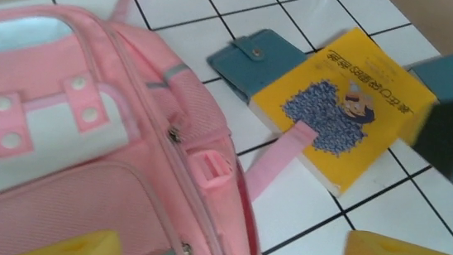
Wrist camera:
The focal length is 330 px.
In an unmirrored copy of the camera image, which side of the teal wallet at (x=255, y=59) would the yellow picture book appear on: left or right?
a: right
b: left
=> a
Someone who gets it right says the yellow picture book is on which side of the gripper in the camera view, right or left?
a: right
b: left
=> a
